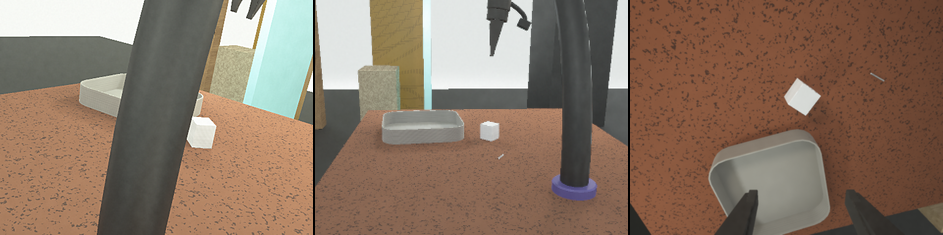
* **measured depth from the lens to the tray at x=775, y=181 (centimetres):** 40.0
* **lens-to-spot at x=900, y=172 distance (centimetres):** 45.7
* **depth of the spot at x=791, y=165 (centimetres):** 39.0
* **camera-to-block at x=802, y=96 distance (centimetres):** 28.7
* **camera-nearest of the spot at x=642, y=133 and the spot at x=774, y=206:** spot at x=642, y=133
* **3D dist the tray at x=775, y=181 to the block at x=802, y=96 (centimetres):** 21.4
